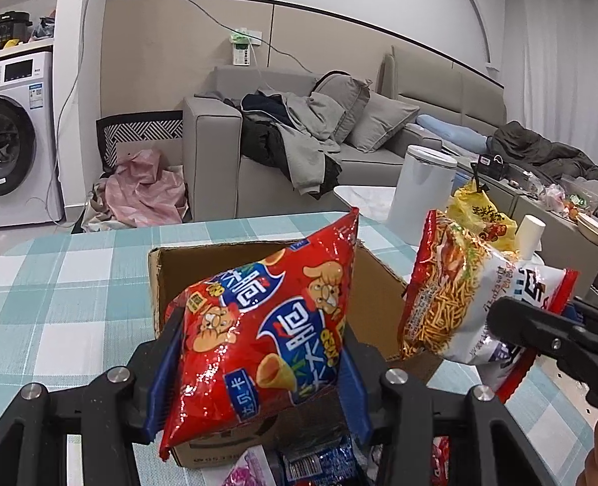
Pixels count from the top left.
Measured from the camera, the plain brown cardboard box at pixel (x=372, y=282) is 33.9 centimeters away.
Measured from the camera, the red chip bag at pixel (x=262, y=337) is 8.9 centimeters away.
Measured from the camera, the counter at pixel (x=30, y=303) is 32.2 centimeters away.
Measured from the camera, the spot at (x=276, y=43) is 216.6 centimeters away.
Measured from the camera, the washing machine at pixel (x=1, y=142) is 105.5 centimeters away.
